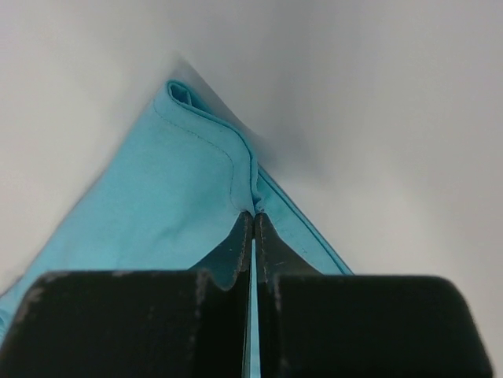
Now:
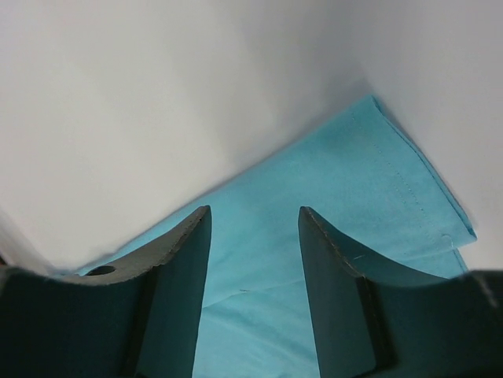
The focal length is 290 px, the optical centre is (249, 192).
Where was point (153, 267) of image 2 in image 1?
on the gripper
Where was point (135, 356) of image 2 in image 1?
on the gripper
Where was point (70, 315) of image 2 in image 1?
on the gripper
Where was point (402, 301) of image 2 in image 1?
on the gripper
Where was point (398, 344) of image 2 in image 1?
on the gripper
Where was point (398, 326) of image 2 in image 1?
on the gripper
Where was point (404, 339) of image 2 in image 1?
on the gripper
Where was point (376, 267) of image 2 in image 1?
on the gripper
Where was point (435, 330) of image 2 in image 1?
on the gripper
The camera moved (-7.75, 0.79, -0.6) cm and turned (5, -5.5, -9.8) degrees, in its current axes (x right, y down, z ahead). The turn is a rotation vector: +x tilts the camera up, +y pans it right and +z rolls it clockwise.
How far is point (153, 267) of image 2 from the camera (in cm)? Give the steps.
Match in image 1: it moves with the camera, so can't triangulate
Depth ~ 7.6 cm
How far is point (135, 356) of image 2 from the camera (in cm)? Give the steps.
Match in image 1: it moves with the camera, so can't triangulate
Depth ~ 6.7 cm
